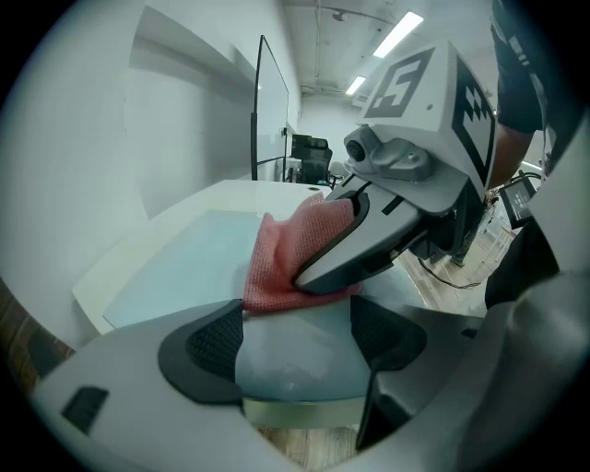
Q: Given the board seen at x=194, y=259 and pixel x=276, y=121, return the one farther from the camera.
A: Pixel x=276, y=121, it's more distant.
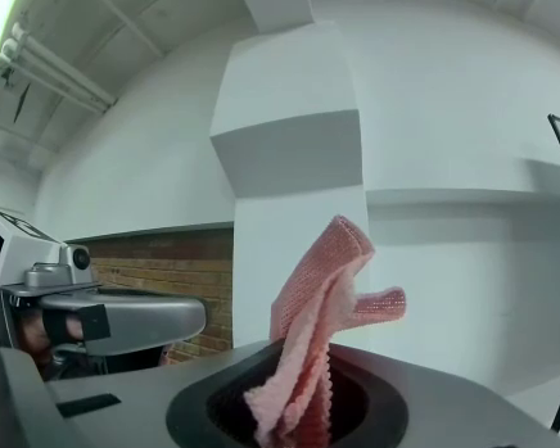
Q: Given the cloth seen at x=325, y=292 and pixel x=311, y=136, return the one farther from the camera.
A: Pixel x=311, y=136, it's more distant.
